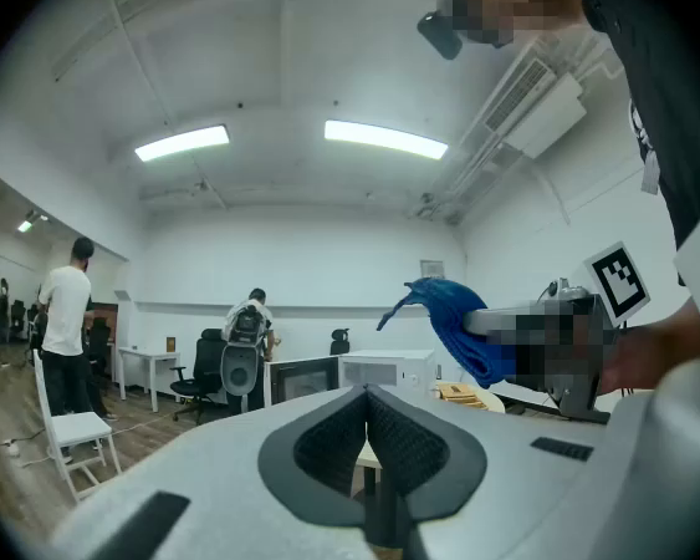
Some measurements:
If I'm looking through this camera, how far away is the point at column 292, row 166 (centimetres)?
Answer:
232.0
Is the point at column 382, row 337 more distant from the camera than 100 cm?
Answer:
yep
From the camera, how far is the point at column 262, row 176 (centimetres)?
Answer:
241.6
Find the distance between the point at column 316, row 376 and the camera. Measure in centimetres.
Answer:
77.1
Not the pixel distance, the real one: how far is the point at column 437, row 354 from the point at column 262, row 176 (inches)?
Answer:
145.9
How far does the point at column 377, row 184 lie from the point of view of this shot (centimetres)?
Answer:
262.6
